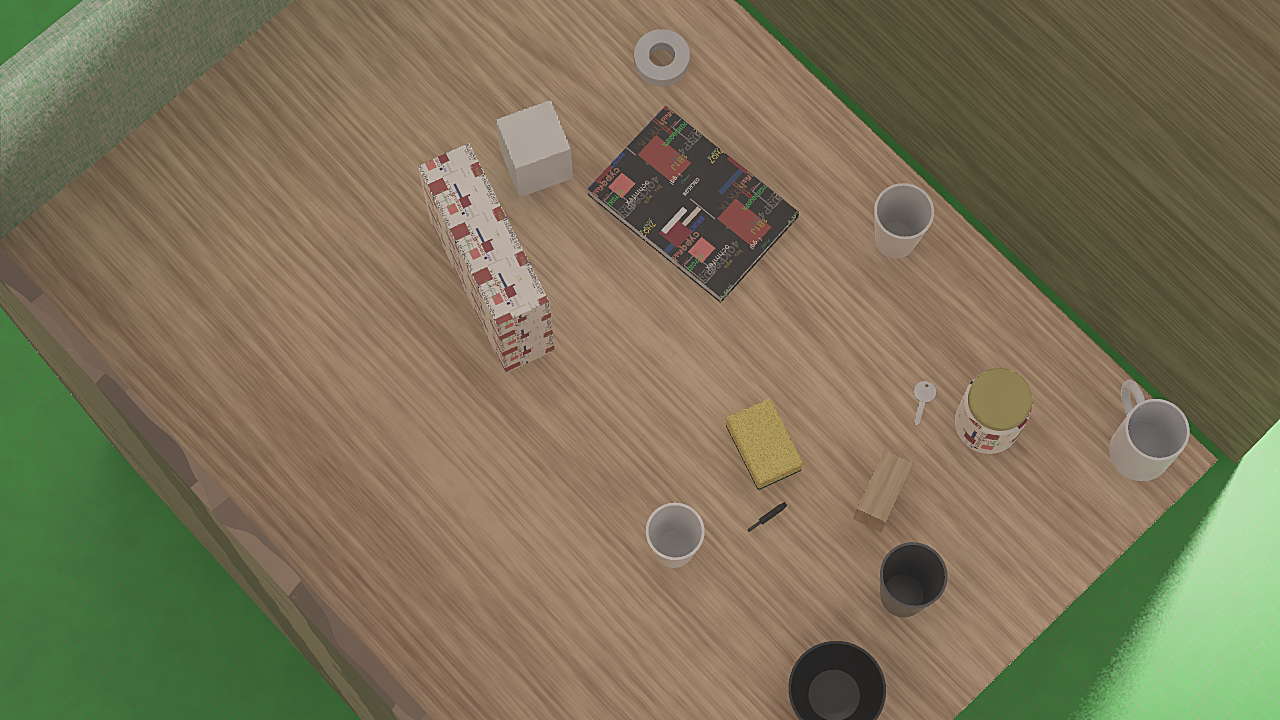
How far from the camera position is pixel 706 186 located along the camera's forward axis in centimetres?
274.0

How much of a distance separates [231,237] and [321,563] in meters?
0.41

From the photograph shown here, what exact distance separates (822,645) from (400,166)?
2.519ft

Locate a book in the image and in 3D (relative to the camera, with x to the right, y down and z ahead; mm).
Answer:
(693,203), at (64, -186, 2734)

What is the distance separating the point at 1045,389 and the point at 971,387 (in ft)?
0.49

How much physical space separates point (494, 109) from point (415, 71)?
4.31 inches

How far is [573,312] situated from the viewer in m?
2.71

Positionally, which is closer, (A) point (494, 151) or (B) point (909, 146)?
(A) point (494, 151)

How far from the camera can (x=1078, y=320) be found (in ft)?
11.73

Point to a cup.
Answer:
(674, 534)

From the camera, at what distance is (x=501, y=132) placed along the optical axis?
2.68m

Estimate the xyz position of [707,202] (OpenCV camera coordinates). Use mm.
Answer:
(80, -187, 2734)

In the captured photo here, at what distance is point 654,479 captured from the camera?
2651 mm

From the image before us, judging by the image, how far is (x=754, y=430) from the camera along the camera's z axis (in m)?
2.64

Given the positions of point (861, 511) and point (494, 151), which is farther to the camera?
point (494, 151)

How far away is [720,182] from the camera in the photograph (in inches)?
107.95

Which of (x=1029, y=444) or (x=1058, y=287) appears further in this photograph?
(x=1058, y=287)

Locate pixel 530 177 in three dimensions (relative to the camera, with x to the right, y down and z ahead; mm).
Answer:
(-129, -215, 2710)

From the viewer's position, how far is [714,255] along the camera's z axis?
8.904 ft
